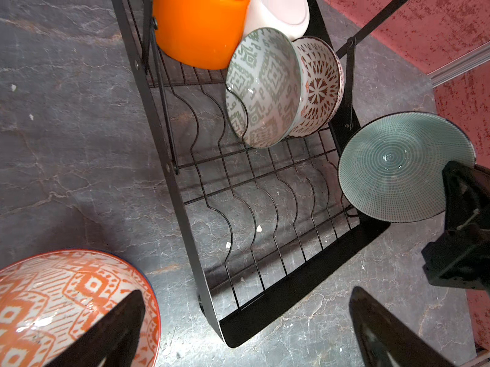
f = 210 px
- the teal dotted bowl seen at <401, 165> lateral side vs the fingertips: right
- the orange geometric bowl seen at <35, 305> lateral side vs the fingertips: left
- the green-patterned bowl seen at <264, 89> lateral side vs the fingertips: right
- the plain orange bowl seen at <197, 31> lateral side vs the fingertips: left
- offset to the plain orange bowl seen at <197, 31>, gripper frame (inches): left: 1.9, up: 4.8 and forward: 7.8
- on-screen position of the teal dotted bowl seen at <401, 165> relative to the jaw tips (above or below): above
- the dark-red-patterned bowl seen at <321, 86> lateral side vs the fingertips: right
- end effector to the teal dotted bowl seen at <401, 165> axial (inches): 6.0
